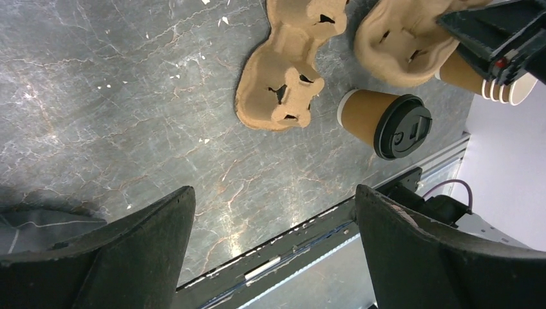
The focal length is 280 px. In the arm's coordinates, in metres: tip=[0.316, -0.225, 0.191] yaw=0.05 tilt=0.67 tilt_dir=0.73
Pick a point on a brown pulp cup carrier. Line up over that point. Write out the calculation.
Brown pulp cup carrier: at (281, 83)
Spot straight below the gripper: (181, 104)
Gap right in the picture ~ 0.095 m
Gap up in the picture ~ 0.018 m
Picture right, in the arm's axes = (cos(yaw), sin(yaw)) = (cos(0.05), sin(0.05)) = (0.999, 0.050)
Picture up, in the arm's axes = (-sin(yaw), cos(yaw)) = (-0.050, 0.999)
Move = gap right * picture right + gap up * picture up = 0.095 * (0.999, 0.050) + 0.018 * (-0.050, 0.999) = (0.094, 0.023) m
Target = tip + move = (0.316, -0.225) + (0.094, 0.023) = (0.410, -0.202) m
Length of the move = sqrt(0.094**2 + 0.023**2) = 0.097 m
Lined up before the move (within 0.02 m)? 0.097 >= 0.02, so no
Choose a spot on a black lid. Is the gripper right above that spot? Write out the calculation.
Black lid: at (402, 130)
Spot straight below the gripper: (181, 104)
Gap right in the picture ~ 0.234 m
Gap up in the picture ~ -0.045 m
Picture right, in the arm's axes = (cos(yaw), sin(yaw)) = (cos(0.05), sin(0.05)) = (0.999, 0.050)
Picture up, in the arm's axes = (-sin(yaw), cos(yaw)) = (-0.050, 0.999)
Move = gap right * picture right + gap up * picture up = 0.234 * (0.999, 0.050) + (-0.045) * (-0.050, 0.999) = (0.236, -0.033) m
Target = tip + move = (0.316, -0.225) + (0.236, -0.033) = (0.552, -0.258) m
Length of the move = sqrt(0.236**2 + (-0.033)**2) = 0.238 m
Lined up (within 0.02 m)? 0.238 >= 0.02, so no
